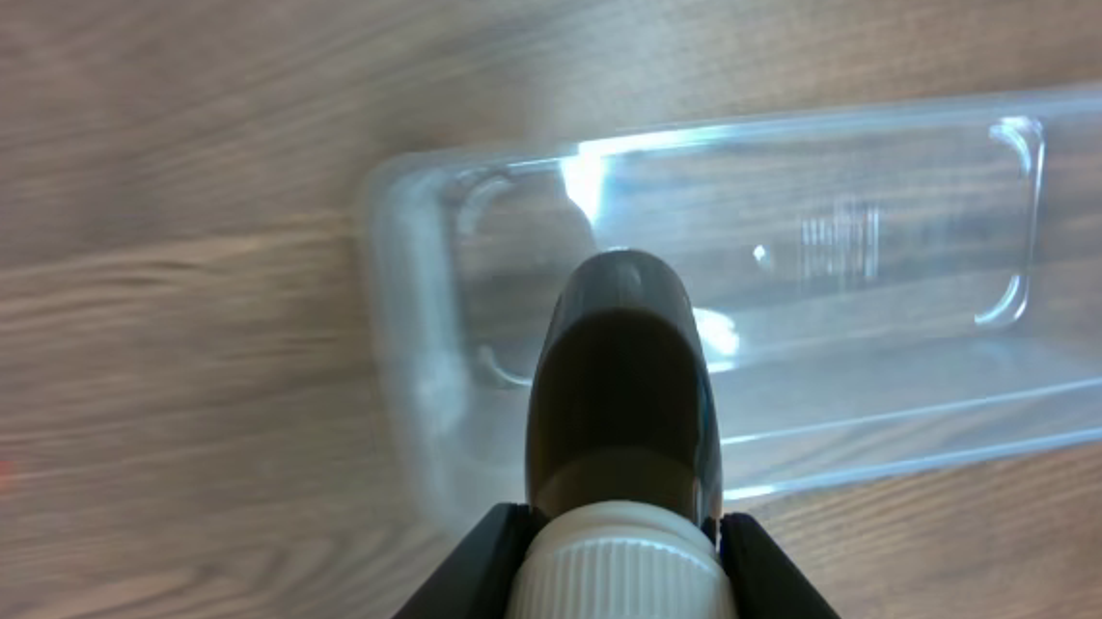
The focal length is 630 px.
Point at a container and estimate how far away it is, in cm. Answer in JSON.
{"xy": [938, 257], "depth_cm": 32.1}
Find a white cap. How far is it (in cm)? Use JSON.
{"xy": [622, 587], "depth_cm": 6.9}
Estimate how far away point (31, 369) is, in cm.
27.8
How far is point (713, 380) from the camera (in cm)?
32.4
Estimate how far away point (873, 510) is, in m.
0.361
